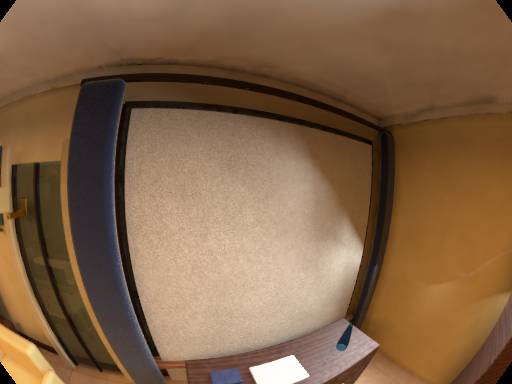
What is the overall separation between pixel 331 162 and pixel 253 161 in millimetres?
752

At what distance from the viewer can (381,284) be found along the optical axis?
73.70 inches

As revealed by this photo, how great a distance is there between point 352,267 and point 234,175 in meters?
1.71

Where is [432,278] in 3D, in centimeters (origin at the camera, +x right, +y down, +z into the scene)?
(194.3, 95.2, 120.7)

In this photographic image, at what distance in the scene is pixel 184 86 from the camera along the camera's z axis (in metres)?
1.21

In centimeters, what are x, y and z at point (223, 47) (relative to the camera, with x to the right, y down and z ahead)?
(-21.7, -96.6, 96.1)

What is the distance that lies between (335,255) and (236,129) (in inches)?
59.61

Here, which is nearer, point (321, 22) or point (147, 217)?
point (321, 22)

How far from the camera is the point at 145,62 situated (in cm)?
99.6

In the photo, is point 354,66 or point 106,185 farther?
point 354,66

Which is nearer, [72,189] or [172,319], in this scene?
[72,189]

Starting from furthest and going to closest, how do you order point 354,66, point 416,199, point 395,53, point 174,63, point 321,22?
point 416,199 → point 174,63 → point 354,66 → point 395,53 → point 321,22

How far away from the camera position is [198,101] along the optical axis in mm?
1263

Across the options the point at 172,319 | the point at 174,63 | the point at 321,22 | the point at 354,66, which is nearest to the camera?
the point at 321,22

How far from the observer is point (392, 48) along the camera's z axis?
681 millimetres

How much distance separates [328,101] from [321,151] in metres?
0.59

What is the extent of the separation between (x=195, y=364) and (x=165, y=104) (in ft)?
6.61

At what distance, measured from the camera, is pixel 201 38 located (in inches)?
33.25

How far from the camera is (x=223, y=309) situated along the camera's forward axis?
4.331ft

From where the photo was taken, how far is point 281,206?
1.42m

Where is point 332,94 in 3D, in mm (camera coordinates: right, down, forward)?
(757, -965, 1550)

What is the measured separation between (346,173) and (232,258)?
1.30m

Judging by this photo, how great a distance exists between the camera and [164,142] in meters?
1.09
